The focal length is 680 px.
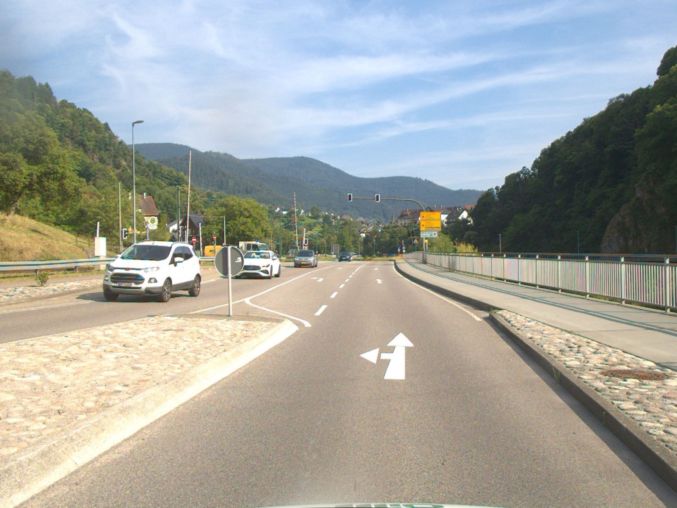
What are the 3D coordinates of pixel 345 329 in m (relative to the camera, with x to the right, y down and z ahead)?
(0.15, 1.39, 13.20)

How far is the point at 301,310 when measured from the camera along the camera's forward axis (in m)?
17.0

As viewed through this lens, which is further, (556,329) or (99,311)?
(99,311)

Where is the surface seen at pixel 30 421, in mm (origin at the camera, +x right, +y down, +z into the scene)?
(-2323, 1204, 5205)

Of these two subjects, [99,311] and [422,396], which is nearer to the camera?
[422,396]

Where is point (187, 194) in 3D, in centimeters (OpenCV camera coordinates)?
(-1669, -623, 7571)

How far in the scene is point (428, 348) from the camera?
10.7 m

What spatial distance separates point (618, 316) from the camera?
13.9 m

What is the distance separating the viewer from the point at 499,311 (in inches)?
623

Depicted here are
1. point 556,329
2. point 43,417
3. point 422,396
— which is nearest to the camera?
point 43,417

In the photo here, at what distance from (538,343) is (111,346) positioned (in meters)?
6.20

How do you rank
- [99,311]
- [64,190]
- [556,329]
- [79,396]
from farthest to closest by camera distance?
[64,190] > [99,311] > [556,329] > [79,396]

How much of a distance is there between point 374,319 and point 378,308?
9.55ft

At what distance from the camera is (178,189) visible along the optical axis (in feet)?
226

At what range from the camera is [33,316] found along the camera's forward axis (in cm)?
1446

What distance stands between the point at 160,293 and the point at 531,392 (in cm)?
1373

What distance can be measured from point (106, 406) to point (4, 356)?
2795 mm

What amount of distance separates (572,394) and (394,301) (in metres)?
13.1

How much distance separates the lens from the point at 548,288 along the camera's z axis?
23.2 m

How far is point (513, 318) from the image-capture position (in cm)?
1414

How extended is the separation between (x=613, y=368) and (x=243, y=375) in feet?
14.6

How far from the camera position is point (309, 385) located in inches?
302
